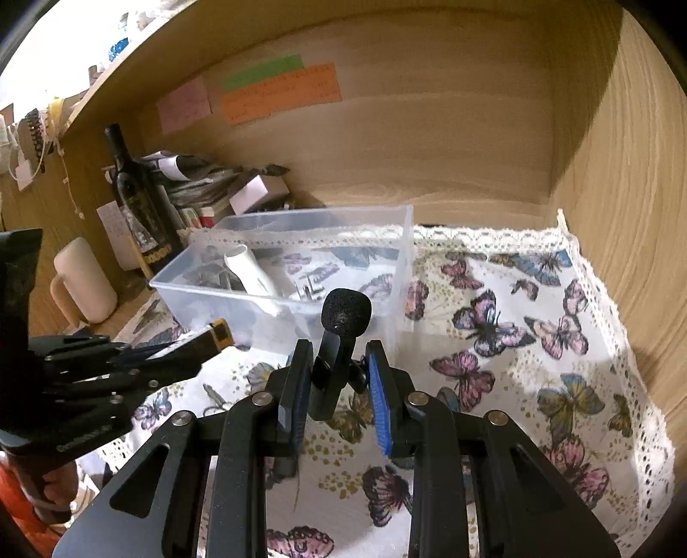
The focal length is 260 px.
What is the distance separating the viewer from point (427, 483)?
0.142 ft

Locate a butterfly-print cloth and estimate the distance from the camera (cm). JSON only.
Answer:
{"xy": [515, 343], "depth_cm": 19.4}

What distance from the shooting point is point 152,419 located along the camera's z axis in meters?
0.185

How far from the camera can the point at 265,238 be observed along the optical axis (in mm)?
377

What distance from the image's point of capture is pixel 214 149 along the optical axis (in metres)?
0.414

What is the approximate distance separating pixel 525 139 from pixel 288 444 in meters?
0.430

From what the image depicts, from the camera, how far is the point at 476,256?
0.985 ft

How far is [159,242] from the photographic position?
13.77 inches

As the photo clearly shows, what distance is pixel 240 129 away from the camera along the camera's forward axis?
0.381m

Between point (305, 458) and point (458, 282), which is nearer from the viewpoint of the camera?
point (305, 458)

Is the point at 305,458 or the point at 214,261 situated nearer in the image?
the point at 305,458

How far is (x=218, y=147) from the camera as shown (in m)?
0.411

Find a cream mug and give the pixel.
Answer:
(83, 279)

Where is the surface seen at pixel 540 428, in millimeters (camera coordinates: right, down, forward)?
(143, 101, 124)

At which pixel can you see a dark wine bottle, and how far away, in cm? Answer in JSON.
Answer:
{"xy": [133, 189], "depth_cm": 29.4}

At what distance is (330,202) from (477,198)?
0.241 meters

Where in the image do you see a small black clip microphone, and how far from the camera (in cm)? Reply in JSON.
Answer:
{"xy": [341, 326], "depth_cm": 10.1}

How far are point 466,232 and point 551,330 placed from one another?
0.174m

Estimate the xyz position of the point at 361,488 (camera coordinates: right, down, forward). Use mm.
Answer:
(15, 132, 133)

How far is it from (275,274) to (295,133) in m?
0.230
